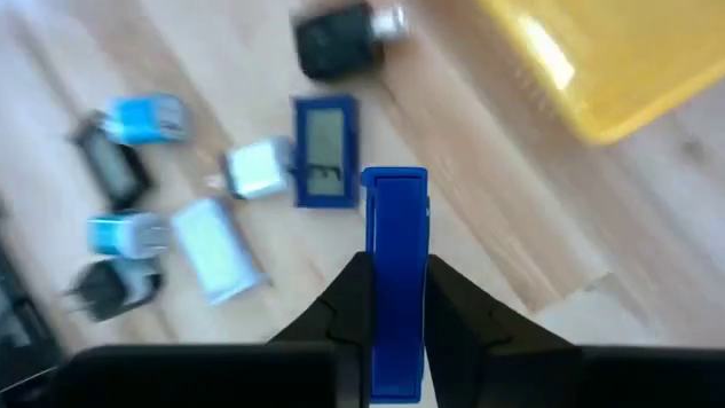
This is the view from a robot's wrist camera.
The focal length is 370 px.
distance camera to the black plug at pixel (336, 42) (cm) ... 18
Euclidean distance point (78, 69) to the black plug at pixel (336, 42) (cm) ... 22
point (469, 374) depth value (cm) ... 7
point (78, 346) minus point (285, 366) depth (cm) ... 26
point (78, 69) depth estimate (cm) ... 27
